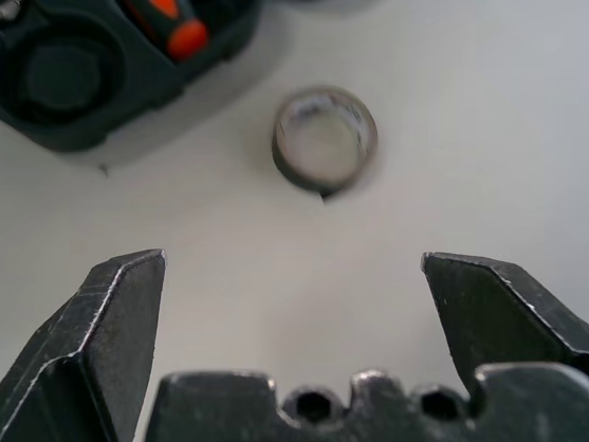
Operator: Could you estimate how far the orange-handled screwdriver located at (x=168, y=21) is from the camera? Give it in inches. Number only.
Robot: 7.6
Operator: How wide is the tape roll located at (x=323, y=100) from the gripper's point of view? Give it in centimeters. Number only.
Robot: 5.2
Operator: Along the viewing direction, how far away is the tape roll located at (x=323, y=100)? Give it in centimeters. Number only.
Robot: 21.9
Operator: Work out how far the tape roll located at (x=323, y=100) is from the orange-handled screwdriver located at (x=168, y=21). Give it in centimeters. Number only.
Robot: 8.4
